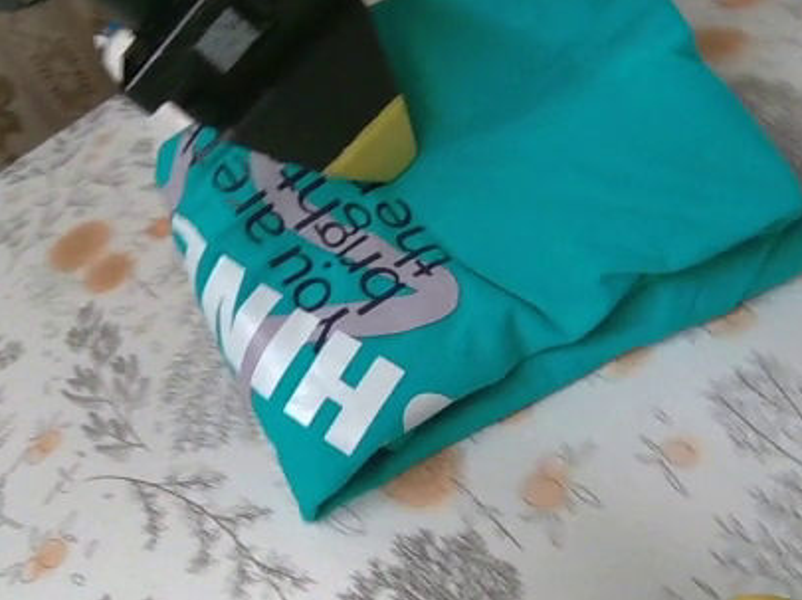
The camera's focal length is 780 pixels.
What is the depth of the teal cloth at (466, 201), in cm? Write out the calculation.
True span ≈ 18.0 cm
Edge pixels: (218, 334), (711, 71)
Span in pixels = √((711 - 218)² + (334 - 71)²) = 559 px
Depth = focal length × true span / span in pixels = 780 × 18.0 / 559 = 25.1 cm
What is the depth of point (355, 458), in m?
0.246
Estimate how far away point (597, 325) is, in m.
0.254
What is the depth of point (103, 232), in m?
0.431
